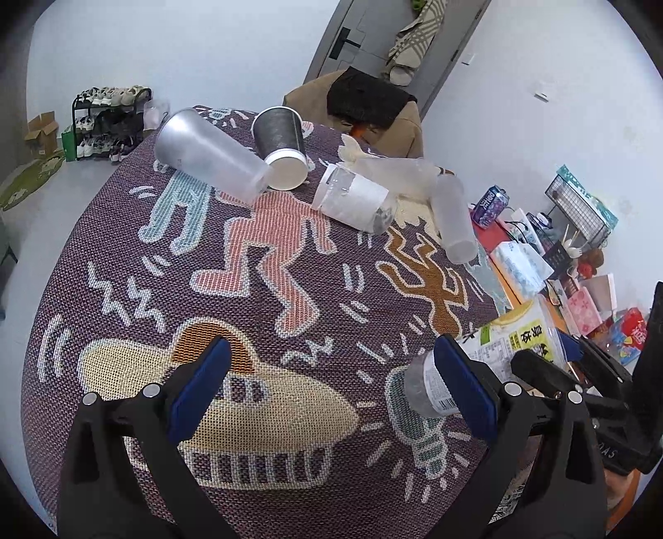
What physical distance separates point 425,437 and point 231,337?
204 millimetres

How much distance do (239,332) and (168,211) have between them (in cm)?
16.9

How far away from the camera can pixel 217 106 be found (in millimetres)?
1335

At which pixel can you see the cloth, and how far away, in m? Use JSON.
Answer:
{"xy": [289, 290], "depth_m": 0.247}

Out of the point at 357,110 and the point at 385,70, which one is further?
the point at 385,70

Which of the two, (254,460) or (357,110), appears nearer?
(254,460)

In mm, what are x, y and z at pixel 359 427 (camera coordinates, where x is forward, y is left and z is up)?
(183, -24, -137)

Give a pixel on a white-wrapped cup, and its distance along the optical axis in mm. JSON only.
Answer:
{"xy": [356, 203], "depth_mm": 312}

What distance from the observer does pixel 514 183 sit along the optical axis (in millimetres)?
927

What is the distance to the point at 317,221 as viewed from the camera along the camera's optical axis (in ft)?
1.09

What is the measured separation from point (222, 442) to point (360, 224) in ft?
0.95

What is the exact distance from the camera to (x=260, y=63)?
1.17 meters

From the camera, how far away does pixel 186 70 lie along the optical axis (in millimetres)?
1061

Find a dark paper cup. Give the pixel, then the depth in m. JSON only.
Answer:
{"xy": [280, 144], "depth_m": 0.313}

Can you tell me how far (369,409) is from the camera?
19.8 centimetres

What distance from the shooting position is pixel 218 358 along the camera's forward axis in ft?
0.32

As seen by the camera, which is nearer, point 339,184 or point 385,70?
point 339,184

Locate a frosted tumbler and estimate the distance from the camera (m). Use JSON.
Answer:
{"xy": [211, 155], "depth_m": 0.263}

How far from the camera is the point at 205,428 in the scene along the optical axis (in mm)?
139

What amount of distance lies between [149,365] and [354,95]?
40.60 inches

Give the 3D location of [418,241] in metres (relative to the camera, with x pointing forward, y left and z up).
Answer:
(0.396, -0.140, 0.039)
